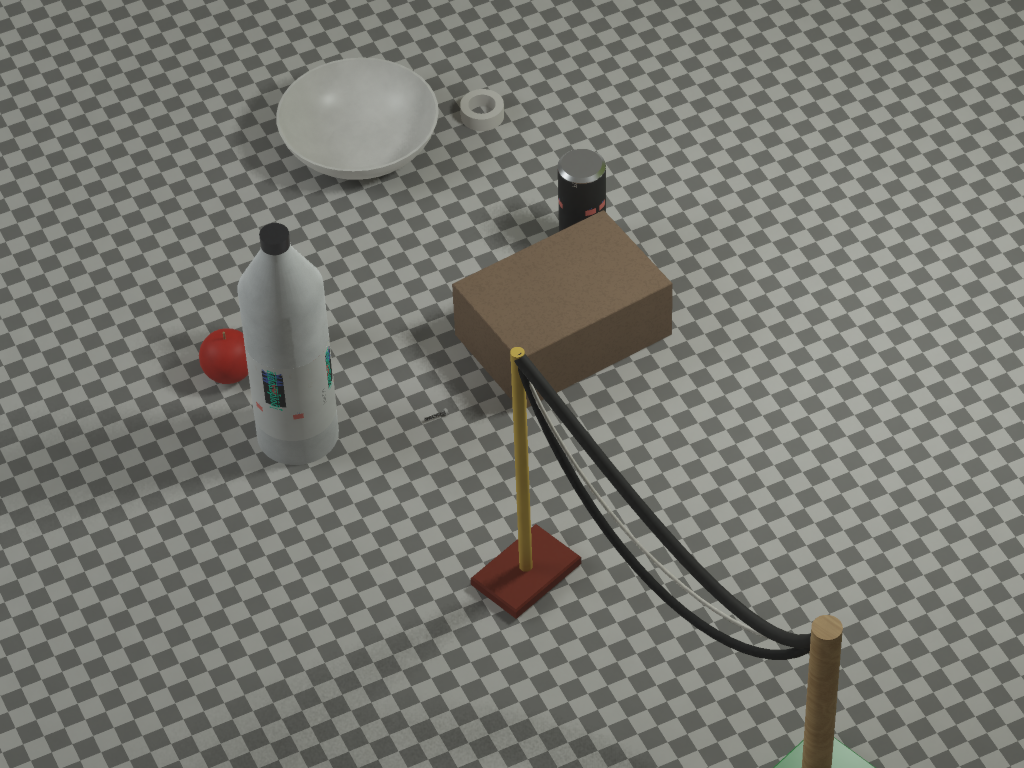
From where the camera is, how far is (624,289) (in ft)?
11.559

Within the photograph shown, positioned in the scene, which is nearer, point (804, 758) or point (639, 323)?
point (804, 758)

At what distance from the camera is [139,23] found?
394.6 cm

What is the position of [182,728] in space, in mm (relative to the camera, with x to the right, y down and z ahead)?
(-329, 344, 3263)

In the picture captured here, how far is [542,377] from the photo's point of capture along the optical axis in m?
3.114

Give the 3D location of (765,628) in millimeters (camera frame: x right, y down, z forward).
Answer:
(238, 230, 3070)

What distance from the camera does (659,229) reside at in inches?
145.52

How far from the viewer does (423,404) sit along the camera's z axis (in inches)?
139.15

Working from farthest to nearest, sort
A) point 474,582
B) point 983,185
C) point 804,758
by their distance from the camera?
point 983,185
point 474,582
point 804,758

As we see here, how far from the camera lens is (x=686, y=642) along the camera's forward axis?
3315mm

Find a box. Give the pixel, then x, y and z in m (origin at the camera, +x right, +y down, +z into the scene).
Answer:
[564, 305], at (0.056, -0.084, 3.510)

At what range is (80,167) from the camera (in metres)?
3.787

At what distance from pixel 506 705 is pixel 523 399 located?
0.327 m

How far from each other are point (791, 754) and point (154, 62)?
1238 mm

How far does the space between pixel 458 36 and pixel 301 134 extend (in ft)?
0.833

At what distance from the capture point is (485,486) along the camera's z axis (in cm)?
345.7

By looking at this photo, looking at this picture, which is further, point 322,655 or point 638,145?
point 638,145

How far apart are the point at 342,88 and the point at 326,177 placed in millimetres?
125
